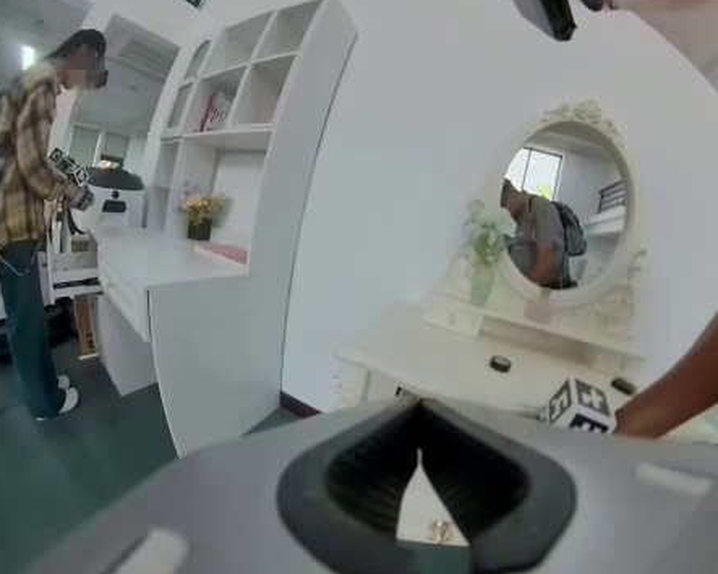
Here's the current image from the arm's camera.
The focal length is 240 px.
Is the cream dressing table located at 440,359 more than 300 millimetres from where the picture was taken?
Yes.

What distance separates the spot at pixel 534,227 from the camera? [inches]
21.9 inches.

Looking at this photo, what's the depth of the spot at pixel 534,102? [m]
0.488 metres.

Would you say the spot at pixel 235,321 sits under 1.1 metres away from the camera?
Yes.

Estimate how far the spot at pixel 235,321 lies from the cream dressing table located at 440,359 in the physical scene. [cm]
72.7 centimetres.

